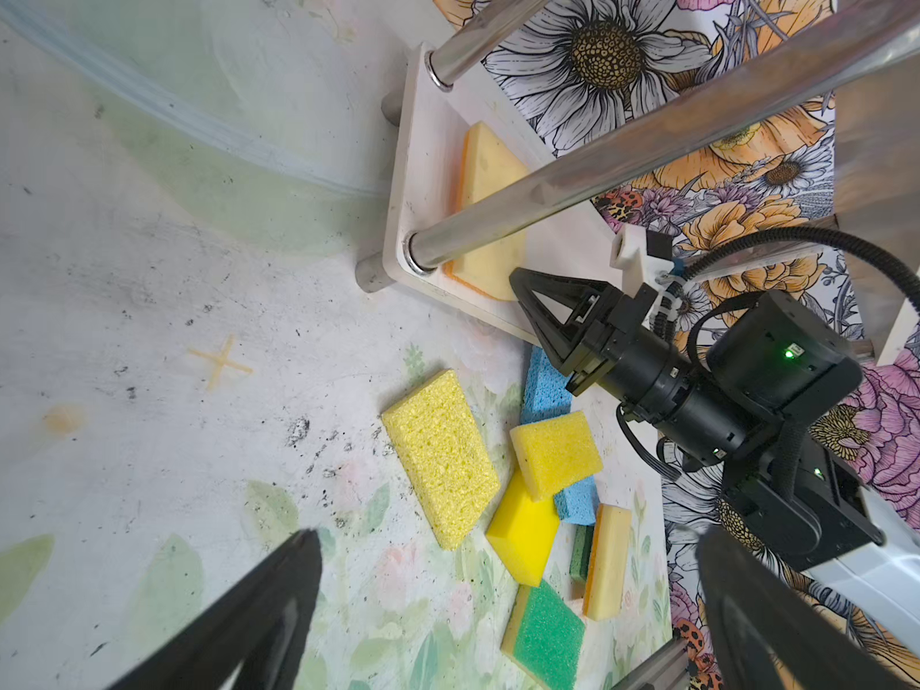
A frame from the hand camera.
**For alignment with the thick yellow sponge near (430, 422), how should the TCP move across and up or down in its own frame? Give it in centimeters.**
To center the thick yellow sponge near (430, 422) on the tool axis, the gripper moves 6.7cm left and 11.6cm down.

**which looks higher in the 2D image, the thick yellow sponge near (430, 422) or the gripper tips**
In the 2D image, the thick yellow sponge near (430, 422) appears higher than the gripper tips.

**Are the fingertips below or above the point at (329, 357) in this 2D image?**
The fingertips appear below the point at (329, 357) in the 2D image.

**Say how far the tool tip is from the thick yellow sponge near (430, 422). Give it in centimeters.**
The separation between the fingertips and the thick yellow sponge near (430, 422) measures 23.3cm.

